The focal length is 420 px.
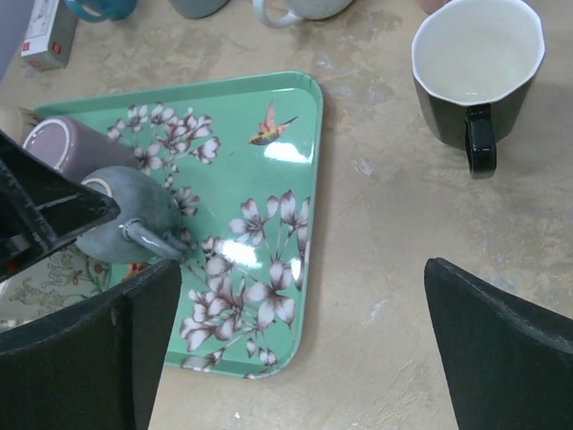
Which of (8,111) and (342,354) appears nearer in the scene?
(342,354)

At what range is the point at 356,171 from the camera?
39.9cm

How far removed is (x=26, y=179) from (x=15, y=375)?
0.754 feet

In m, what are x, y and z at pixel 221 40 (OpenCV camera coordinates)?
(-0.079, -0.213, 0.514)

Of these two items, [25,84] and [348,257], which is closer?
[348,257]

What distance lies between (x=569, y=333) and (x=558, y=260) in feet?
0.937

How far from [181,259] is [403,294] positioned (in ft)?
0.688

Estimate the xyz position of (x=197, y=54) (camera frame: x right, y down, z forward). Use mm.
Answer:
(-110, -198, 523)

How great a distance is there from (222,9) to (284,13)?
91mm

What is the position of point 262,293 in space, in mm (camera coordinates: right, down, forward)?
(-23, 76, 399)

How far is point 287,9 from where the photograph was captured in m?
0.488

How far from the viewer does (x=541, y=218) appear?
1.069ft

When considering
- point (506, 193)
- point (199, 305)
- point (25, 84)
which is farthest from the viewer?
point (25, 84)

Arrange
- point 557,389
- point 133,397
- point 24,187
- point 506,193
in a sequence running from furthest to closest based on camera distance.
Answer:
point 506,193
point 24,187
point 133,397
point 557,389

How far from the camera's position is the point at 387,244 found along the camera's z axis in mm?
370

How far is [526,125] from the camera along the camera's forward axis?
35.0cm

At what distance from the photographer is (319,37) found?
1.506ft

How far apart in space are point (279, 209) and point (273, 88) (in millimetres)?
140

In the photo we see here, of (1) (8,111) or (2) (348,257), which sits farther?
(1) (8,111)

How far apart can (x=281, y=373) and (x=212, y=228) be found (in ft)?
0.531

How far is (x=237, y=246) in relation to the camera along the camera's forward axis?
423mm

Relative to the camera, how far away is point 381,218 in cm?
37.8

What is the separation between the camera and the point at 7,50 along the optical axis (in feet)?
2.266
